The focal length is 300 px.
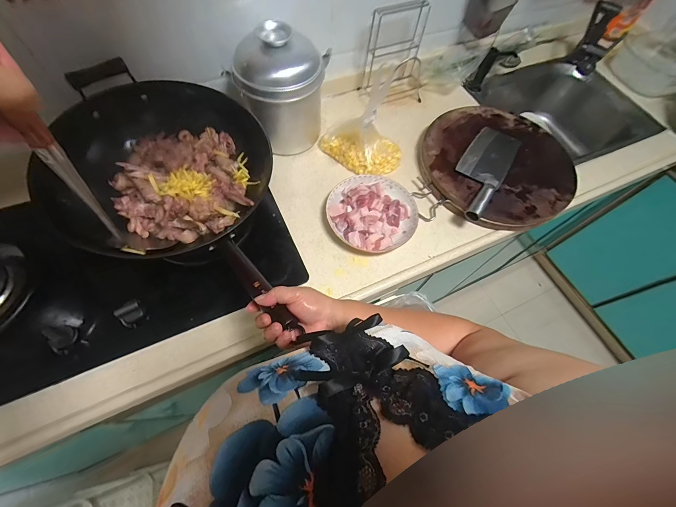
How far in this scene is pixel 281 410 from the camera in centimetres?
23.1

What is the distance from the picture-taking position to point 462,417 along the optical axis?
20.4 centimetres

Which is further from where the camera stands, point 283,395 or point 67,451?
point 67,451

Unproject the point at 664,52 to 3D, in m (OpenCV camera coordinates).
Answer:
(1.141, -0.704, 1.043)

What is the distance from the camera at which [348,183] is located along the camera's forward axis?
2.315ft

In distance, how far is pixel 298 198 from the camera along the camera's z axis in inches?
28.01

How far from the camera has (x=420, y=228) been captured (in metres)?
0.680

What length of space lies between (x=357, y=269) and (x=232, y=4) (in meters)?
0.699

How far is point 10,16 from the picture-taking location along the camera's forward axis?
487mm

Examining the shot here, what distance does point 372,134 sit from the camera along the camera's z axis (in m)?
0.761

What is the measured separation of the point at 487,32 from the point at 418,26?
308mm

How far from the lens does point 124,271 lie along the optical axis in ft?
2.367

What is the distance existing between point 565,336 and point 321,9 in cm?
172.9

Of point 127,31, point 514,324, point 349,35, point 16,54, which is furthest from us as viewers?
point 514,324

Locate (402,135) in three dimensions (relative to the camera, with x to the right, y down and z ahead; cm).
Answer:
(18.6, -34.1, 86.3)

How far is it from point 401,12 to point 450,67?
9.14 inches

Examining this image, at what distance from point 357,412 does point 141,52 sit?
0.884m

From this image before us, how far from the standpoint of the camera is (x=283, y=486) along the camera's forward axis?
173 mm

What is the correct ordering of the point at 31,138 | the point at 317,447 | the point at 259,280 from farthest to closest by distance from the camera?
the point at 259,280
the point at 31,138
the point at 317,447

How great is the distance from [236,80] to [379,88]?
30.1cm

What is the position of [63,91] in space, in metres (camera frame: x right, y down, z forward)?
(-0.533, -0.314, 0.579)

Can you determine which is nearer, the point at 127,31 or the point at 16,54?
the point at 16,54

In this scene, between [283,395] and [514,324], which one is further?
[514,324]
